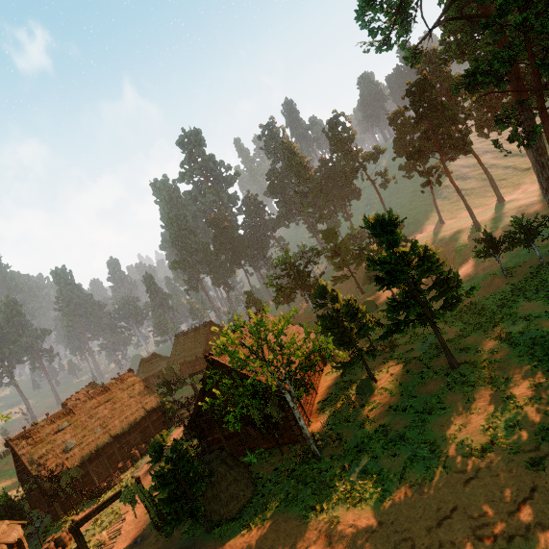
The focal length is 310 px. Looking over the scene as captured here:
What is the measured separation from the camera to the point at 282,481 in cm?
1888

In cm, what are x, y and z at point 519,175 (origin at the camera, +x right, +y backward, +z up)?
(4971, -6061, 2014)

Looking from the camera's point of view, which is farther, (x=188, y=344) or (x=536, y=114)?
(x=188, y=344)

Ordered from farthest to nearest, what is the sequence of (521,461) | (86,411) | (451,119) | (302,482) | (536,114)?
(451,119) → (86,411) → (536,114) → (302,482) → (521,461)

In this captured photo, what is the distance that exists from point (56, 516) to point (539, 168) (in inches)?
2209

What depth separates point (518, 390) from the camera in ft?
52.6

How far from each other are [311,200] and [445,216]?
2960 cm

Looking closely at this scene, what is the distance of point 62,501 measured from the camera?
27.1m

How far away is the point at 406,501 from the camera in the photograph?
13919mm

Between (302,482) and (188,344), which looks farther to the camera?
(188,344)

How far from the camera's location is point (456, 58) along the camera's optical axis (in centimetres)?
4013

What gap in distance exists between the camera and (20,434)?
3065cm

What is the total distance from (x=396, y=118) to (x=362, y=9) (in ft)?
103

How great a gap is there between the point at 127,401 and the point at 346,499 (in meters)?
28.9

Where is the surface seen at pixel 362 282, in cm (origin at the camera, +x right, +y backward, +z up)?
(1754, -6039, -141)

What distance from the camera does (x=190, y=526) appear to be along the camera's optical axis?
18.8 m

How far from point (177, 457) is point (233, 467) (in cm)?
366

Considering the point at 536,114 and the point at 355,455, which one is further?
the point at 536,114

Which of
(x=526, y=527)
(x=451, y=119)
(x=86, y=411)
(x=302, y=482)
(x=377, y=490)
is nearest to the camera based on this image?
(x=526, y=527)

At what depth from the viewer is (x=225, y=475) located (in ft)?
61.7

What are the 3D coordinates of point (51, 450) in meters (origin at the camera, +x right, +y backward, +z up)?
(-21.03, -30.08, -16.56)

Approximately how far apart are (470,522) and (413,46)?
4410cm

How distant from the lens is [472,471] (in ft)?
44.7
